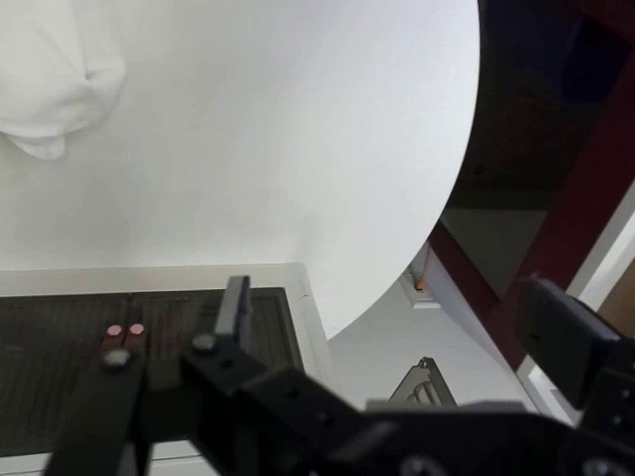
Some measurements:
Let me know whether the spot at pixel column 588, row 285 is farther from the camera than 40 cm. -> yes
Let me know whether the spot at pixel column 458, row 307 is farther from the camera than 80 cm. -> yes
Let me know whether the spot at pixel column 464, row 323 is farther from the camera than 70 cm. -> yes
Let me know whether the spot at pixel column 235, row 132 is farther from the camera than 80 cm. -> no
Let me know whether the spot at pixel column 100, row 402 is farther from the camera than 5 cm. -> yes
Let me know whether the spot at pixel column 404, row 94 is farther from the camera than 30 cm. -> yes
